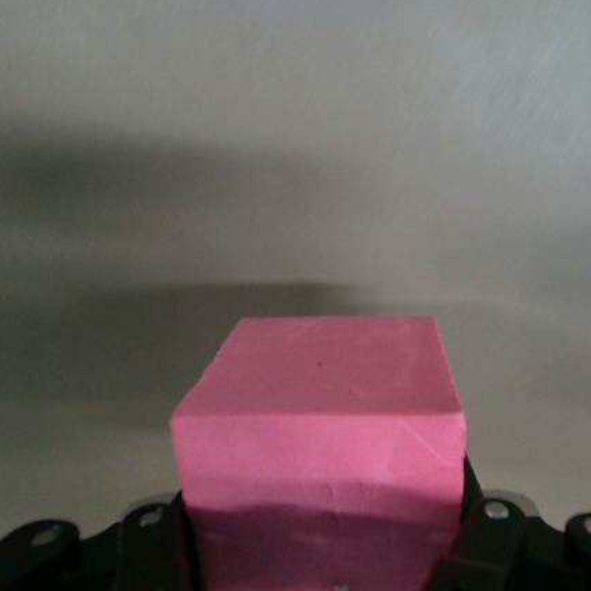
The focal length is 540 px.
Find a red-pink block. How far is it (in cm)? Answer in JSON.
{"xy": [320, 432], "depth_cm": 10.7}
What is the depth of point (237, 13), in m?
0.19
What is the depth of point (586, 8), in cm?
19.9
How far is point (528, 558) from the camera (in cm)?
10.3
